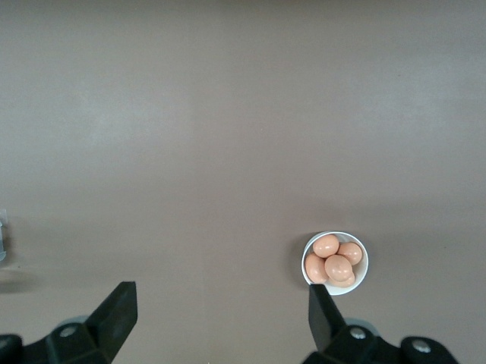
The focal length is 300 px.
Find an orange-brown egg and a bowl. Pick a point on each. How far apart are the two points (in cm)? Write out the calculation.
Orange-brown egg: at (338, 267), depth: about 49.9 cm
Bowl: at (360, 269), depth: about 51.8 cm
Difference across the image: about 4.6 cm
Depth difference = 51.8 - 49.9 = 1.9 cm
Straight-line distance = sqrt(difference across the image^2 + depth difference^2) = sqrt(4.6^2 + 1.9^2) = 5.0 cm
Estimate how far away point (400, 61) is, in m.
0.52
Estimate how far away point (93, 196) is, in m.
0.56
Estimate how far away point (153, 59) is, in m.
0.52
